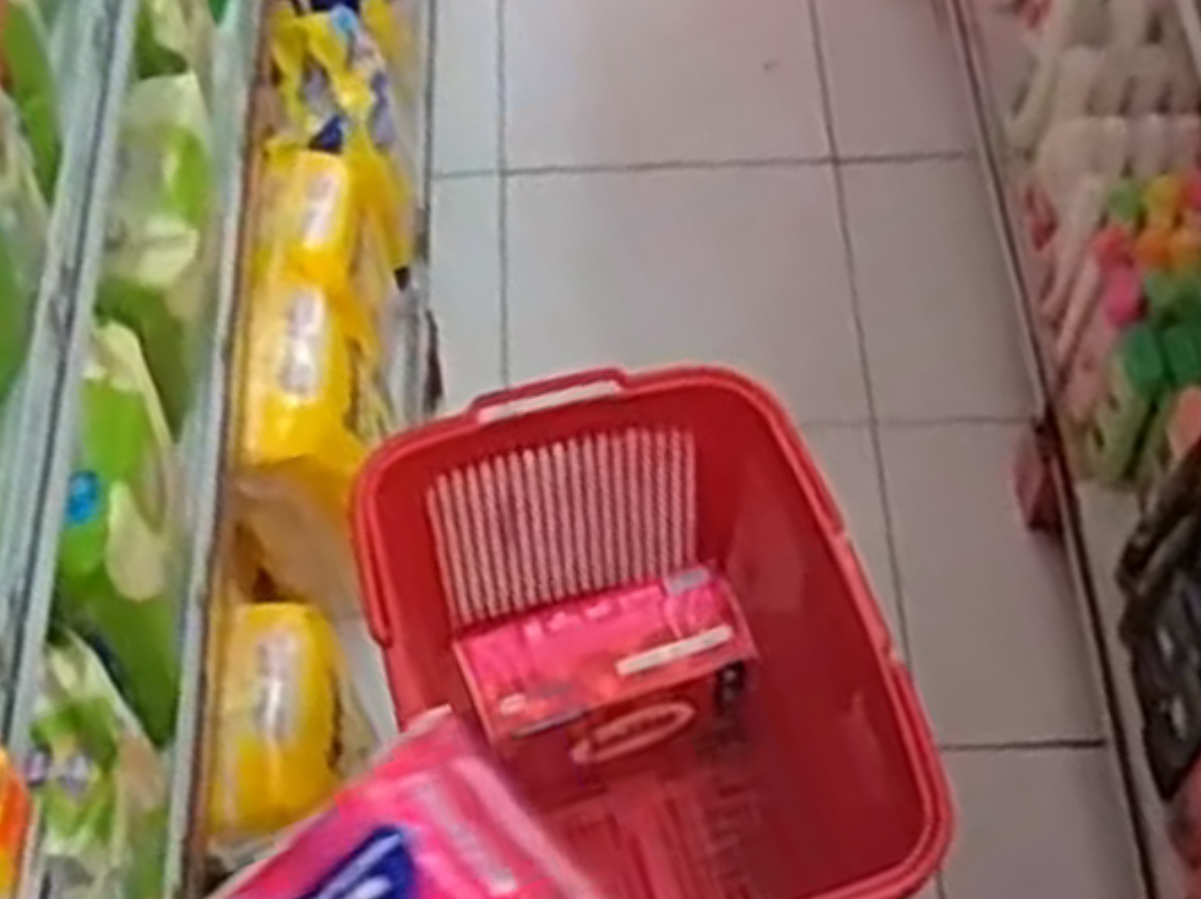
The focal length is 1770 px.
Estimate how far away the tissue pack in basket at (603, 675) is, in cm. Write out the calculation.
Opposite edges: (475, 721), (749, 629)
Real span: about 19.9 cm
Span in pixels = sqrt((749 - 475)^2 + (721 - 629)^2) = 289 px
Depth = focal length * real span / span in pixels = 1770 * 19.9 / 289 = 121.9 cm
